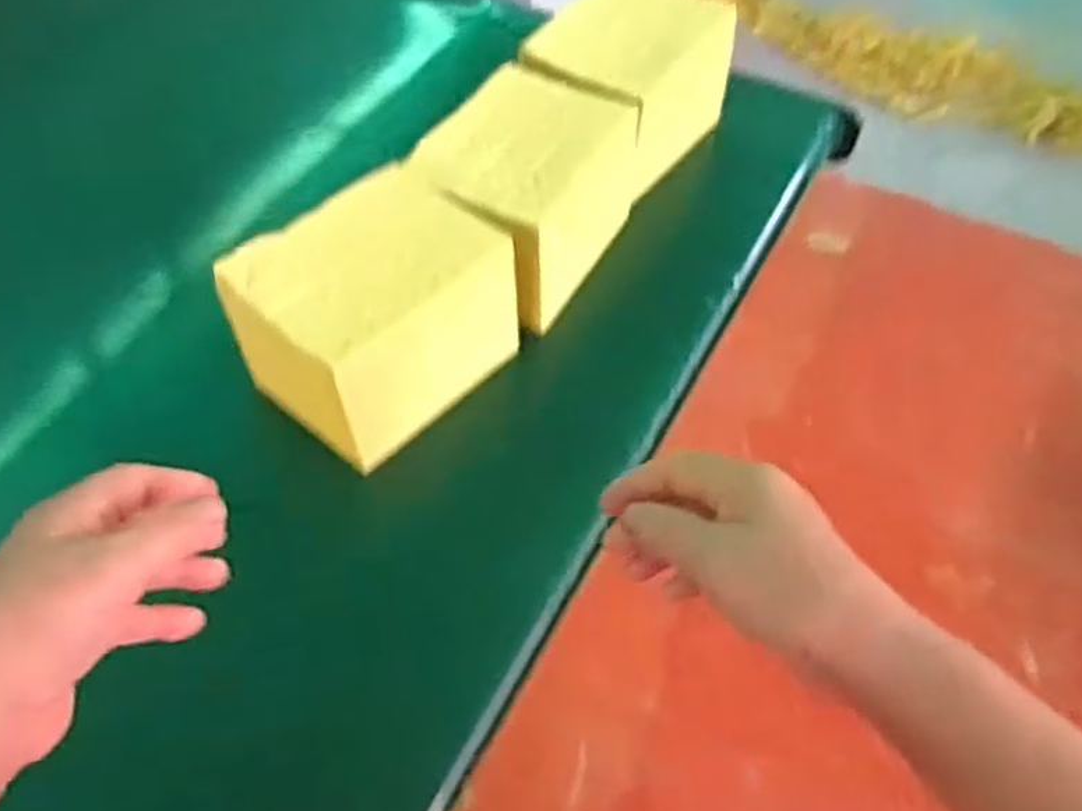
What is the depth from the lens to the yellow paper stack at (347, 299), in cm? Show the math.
Opposite edges: (265, 396), (485, 220)
Actual size across the line of sight ~ 19.3 cm
Size in pixels = sqrt((485 - 265)**2 + (396 - 220)**2) = 282 px
Focal length ~ 930 px
Depth = focal length * actual size / size in pixels = 930 * 19.3 / 282 = 63.6 cm
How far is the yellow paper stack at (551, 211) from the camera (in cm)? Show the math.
Opposite edges: (514, 61), (539, 335)
Actual size across the line of sight ~ 21.4 cm
Size in pixels = sqrt((539 - 514)**2 + (335 - 61)**2) = 275 px
Depth = focal length * actual size / size in pixels = 930 * 21.4 / 275 = 72.4 cm
